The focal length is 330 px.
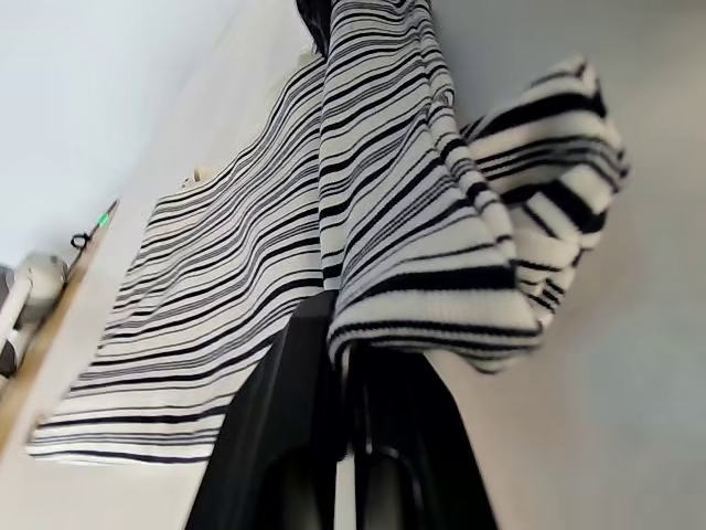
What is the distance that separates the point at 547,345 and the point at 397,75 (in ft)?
0.436

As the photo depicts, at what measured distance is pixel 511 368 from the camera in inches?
3.94

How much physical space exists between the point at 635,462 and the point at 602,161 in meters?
0.077

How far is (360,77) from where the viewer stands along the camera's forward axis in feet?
0.530

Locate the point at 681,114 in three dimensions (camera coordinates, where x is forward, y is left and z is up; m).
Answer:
(0.100, -0.099, 0.051)

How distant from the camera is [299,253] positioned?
0.141 metres

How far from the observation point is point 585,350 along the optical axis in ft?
0.300

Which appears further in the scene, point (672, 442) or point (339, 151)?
point (339, 151)

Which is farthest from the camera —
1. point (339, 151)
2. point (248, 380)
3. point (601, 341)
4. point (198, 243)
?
point (198, 243)

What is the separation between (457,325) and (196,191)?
290mm

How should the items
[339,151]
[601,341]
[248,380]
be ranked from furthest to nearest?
[339,151] > [601,341] > [248,380]

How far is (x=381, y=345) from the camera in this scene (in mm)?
69

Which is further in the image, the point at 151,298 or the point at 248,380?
the point at 151,298

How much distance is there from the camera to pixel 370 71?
0.162m

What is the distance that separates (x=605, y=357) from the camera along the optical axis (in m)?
0.089

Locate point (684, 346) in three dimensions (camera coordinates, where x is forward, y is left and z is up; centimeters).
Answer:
(8.1, -8.0, -1.5)

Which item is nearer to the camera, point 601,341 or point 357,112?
point 601,341

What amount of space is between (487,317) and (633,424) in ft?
0.164

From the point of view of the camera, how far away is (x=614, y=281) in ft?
0.306

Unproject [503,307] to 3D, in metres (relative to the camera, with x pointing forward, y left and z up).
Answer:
(0.068, -0.030, -0.005)

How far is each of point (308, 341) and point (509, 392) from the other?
0.067 meters

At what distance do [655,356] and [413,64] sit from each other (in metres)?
0.150

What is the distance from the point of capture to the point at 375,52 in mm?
168
